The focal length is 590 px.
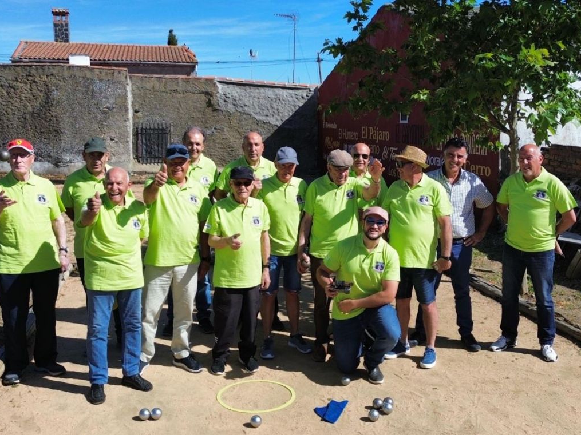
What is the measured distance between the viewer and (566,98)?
5.45m

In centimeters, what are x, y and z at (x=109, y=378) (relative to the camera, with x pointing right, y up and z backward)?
(-151, -135, -491)

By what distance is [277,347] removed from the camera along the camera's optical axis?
5663 millimetres

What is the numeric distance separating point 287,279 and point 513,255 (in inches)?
82.6

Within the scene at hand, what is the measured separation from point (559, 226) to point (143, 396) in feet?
12.9

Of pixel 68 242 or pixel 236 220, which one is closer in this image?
pixel 236 220

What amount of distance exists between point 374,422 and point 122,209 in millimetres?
2453

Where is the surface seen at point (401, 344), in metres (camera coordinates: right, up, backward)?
(1.01, -1.16, -5.44)

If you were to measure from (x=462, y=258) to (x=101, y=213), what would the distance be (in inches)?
127

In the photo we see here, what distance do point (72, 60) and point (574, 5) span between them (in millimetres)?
18340

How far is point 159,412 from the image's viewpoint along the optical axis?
14.0 feet

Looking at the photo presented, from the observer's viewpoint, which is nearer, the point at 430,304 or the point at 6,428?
the point at 6,428

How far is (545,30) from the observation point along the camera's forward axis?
5814 mm

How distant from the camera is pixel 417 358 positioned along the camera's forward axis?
539 cm

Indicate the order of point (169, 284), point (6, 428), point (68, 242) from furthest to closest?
1. point (68, 242)
2. point (169, 284)
3. point (6, 428)

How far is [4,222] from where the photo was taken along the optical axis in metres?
4.63

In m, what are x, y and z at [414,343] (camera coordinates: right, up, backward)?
(1.18, -1.20, -5.65)

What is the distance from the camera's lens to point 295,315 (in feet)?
18.2

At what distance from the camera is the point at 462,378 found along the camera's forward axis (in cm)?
499

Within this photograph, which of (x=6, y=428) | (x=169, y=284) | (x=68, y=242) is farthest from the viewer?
(x=68, y=242)

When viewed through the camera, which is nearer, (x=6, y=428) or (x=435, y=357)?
(x=6, y=428)

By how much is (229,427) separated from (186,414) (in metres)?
0.37

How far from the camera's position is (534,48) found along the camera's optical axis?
17.0 feet
